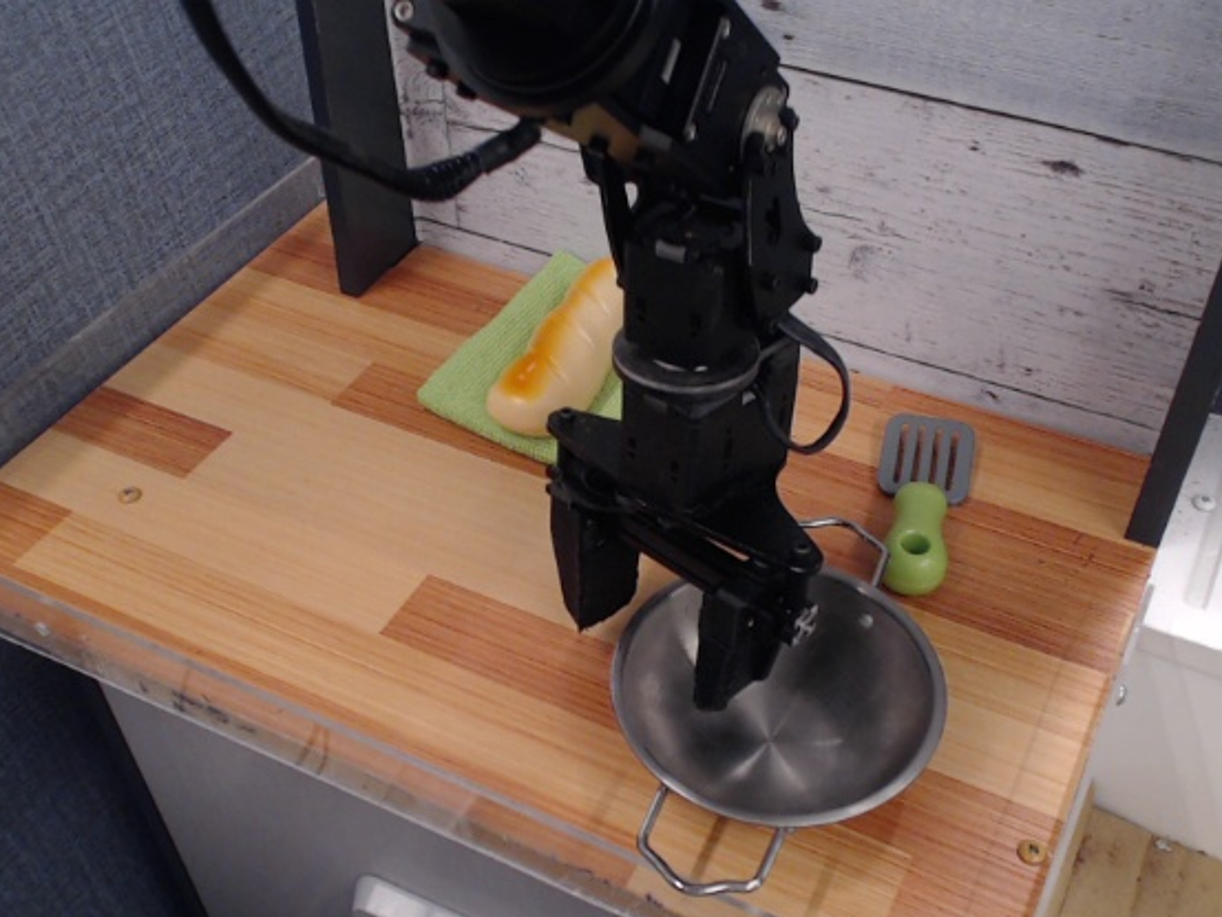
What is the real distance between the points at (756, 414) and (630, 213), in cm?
6.6
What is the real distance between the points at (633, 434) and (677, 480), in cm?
1.9
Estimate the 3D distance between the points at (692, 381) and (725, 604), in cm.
6.6
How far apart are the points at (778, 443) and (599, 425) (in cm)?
5.6
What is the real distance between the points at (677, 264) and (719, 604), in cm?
9.6
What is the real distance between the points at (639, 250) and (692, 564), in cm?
9.7
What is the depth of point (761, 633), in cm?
38.3
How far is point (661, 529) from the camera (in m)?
0.398
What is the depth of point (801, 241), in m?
0.350
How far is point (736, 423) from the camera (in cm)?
37.1
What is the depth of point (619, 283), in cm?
36.2
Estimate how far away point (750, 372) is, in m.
0.355
